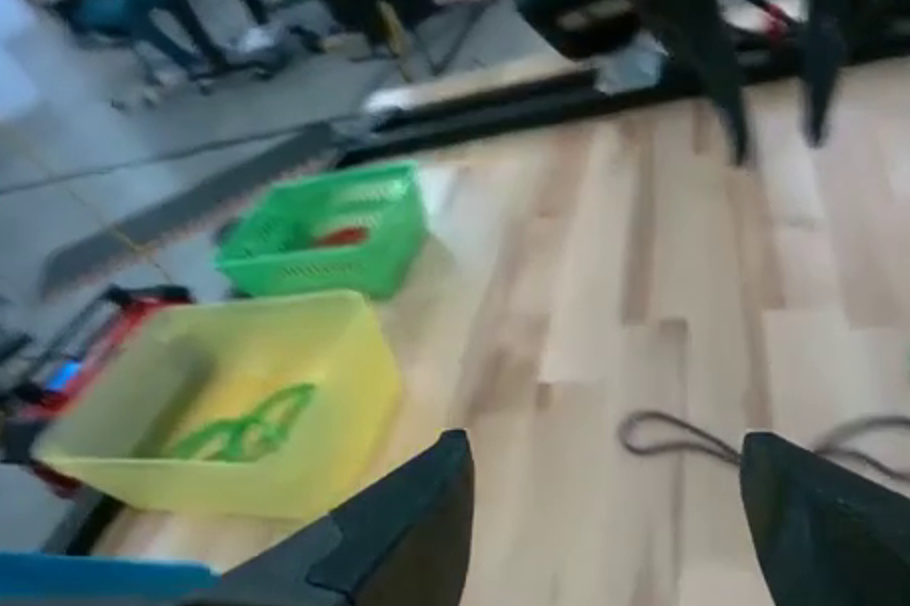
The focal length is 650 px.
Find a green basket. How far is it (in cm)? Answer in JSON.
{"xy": [273, 261], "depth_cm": 47.6}
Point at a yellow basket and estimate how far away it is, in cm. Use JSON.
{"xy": [211, 357], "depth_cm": 46.8}
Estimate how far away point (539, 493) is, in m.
0.333
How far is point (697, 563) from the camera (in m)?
0.284
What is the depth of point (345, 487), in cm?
36.2
